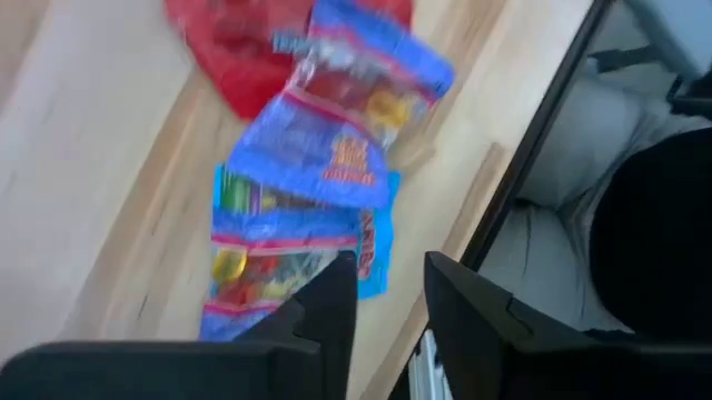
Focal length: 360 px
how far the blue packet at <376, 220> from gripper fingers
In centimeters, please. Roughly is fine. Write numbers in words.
Eight centimetres.
